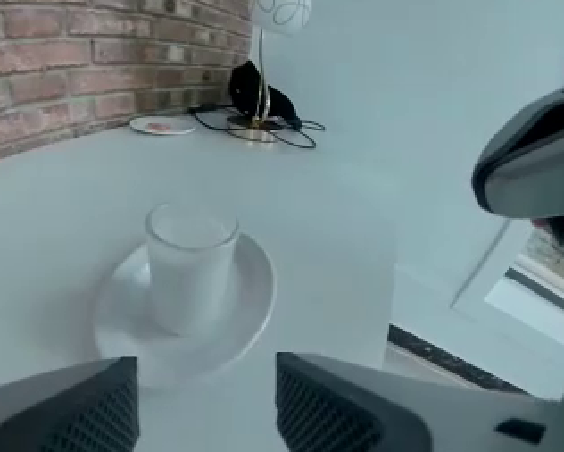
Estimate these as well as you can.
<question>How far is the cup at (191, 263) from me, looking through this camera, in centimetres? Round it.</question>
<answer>14 centimetres</answer>
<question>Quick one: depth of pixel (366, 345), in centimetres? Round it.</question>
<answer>21 centimetres</answer>
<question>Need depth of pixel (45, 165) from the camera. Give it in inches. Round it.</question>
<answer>12 inches</answer>
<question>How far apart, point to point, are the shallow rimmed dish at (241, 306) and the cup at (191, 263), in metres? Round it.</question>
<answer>0.08 metres</answer>
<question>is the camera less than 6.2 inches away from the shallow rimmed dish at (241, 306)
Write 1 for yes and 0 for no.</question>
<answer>0</answer>
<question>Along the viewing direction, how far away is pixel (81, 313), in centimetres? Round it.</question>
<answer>16 centimetres</answer>
